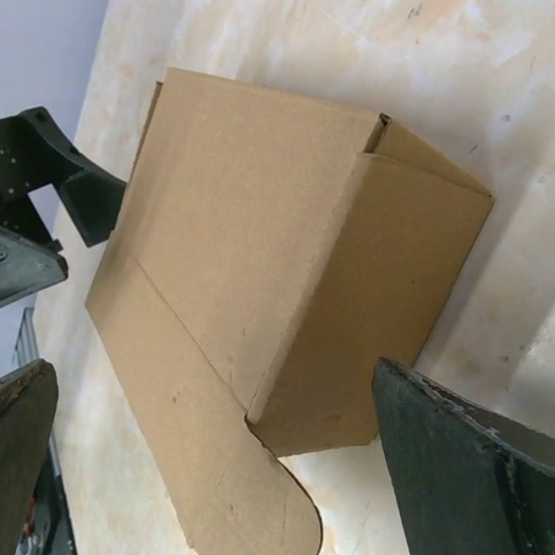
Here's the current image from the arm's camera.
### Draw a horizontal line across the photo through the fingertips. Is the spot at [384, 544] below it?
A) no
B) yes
B

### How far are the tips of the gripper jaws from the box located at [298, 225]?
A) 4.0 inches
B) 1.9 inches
B

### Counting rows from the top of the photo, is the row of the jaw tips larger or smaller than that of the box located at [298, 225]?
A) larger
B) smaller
A

